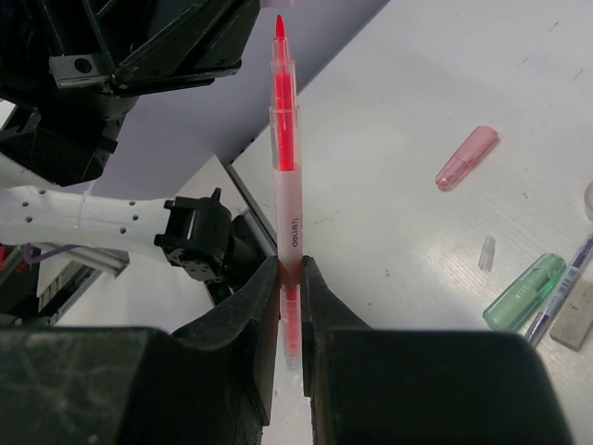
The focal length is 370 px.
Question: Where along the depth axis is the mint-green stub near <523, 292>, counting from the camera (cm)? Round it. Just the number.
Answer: 31

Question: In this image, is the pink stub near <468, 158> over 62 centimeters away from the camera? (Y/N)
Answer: N

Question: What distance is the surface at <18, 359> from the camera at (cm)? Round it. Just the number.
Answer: 3

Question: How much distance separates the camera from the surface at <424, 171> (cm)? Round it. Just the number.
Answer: 44

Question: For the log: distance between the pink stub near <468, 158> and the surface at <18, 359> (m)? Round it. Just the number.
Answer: 0.43

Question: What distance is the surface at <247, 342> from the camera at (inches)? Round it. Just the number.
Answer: 3

